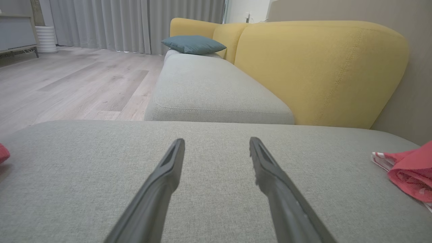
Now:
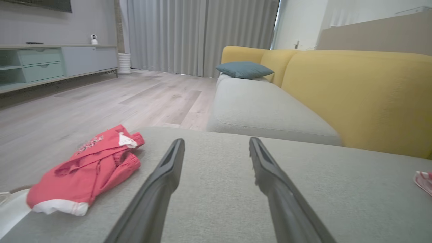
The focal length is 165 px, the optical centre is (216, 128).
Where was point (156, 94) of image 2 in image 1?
[90, 76]
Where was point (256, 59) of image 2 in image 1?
[207, 34]
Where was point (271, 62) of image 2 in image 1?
[223, 37]
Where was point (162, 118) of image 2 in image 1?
[97, 106]
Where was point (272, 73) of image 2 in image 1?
[225, 48]
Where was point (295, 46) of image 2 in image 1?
[247, 20]
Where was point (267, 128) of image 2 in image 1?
[216, 110]
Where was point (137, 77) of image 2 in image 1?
[65, 56]
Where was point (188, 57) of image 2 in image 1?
[131, 31]
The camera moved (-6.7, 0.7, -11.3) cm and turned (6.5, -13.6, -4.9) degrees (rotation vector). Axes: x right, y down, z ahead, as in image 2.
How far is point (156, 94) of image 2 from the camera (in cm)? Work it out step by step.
Match in image 1: (90, 76)
Lens distortion: small
Without the rotation = (90, 76) rotated by (-6.5, 13.6, 4.9) degrees = (149, 94)
Shift in x = 149 - 156 = -7 px, too small to triangulate
Estimated depth ≈ 208.3 cm
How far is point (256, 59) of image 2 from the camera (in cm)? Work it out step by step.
Match in image 1: (207, 34)
Lens distortion: small
Without the rotation = (207, 34) rotated by (-6.5, 13.6, 4.9) degrees = (253, 57)
Shift in x = 253 - 256 = -3 px, too small to triangulate
Estimated depth ≈ 267.9 cm
